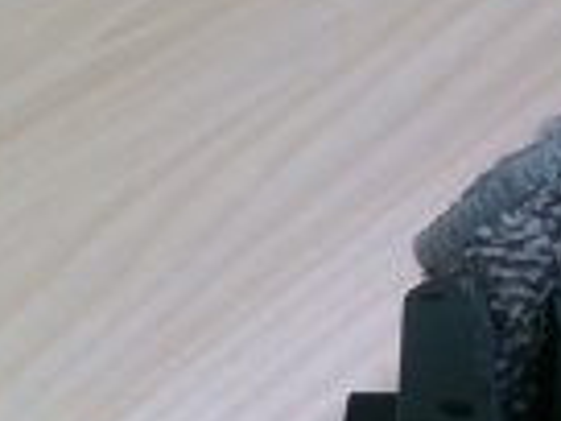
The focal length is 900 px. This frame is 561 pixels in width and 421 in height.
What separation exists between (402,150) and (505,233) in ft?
0.449

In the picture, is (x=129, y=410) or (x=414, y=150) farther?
(x=414, y=150)

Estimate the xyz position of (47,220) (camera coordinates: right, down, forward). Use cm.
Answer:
(-5.6, 0.3, 23.5)

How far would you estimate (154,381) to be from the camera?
0.647ft

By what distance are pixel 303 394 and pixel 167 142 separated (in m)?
0.086

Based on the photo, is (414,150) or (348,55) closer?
(414,150)

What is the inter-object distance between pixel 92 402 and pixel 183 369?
20 mm

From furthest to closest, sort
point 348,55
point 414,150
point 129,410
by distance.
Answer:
1. point 348,55
2. point 414,150
3. point 129,410

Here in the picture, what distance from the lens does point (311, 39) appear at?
0.850 ft

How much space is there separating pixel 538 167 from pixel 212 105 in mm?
166

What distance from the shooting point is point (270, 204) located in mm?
223

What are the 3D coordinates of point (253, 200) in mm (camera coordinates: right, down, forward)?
(-6, -2, 225)

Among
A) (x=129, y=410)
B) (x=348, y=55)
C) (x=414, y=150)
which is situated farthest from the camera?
(x=348, y=55)

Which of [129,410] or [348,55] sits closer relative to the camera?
[129,410]

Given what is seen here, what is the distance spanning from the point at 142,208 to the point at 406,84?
7.5 cm

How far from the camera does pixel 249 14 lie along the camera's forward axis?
0.891 feet

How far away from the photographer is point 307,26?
263 millimetres

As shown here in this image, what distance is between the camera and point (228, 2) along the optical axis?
0.277m

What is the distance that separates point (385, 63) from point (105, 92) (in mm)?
77

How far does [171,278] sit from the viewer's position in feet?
0.704

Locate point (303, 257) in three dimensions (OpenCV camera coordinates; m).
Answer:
(0.006, 0.011, 0.210)

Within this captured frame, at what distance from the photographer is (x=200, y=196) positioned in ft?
0.753

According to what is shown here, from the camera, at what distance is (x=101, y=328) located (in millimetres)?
210
